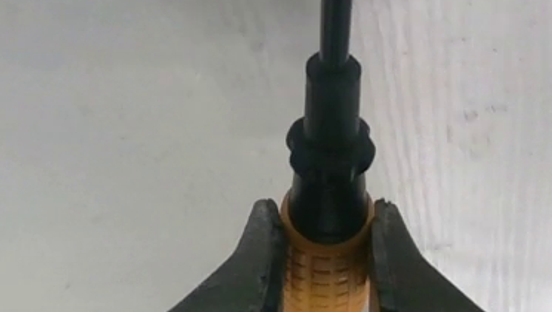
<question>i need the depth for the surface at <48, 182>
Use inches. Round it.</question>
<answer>9 in</answer>
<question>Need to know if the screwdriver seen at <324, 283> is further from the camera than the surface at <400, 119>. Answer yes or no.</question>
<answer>no</answer>
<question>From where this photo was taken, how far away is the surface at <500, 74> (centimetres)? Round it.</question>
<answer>19 cm</answer>
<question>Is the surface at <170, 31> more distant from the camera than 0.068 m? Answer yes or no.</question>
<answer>yes</answer>
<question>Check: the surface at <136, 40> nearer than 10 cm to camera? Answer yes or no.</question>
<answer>no</answer>
